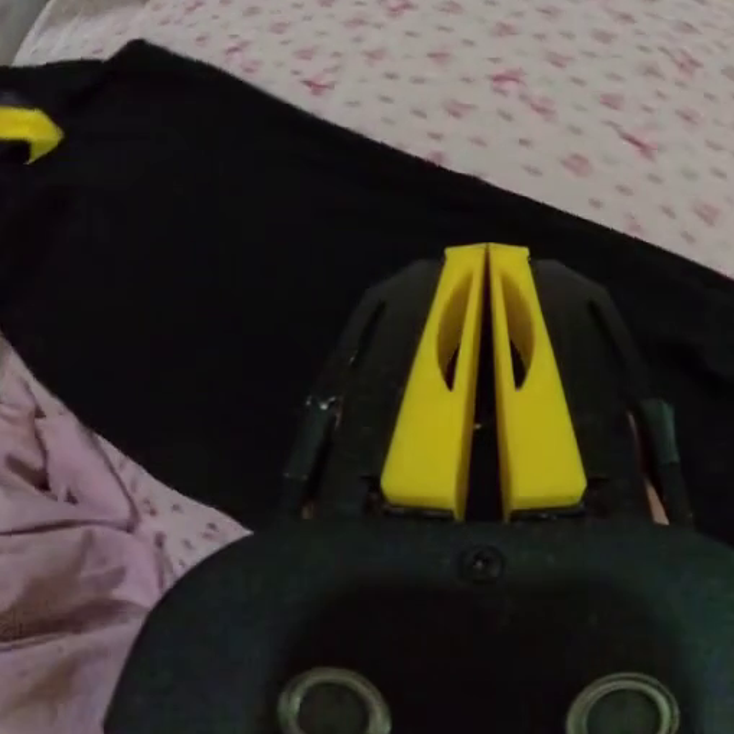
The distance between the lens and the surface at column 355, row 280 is 0.286 m.
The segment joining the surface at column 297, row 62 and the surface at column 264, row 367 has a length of 0.280 m.
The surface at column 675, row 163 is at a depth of 0.224 m.
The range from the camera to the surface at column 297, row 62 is 0.316 m.
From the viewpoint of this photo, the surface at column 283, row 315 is 0.303 m away.
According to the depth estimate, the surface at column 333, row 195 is 0.289 m from the camera.
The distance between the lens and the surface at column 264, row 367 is 0.306 m.
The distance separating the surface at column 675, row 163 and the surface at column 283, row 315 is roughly 0.332 m.
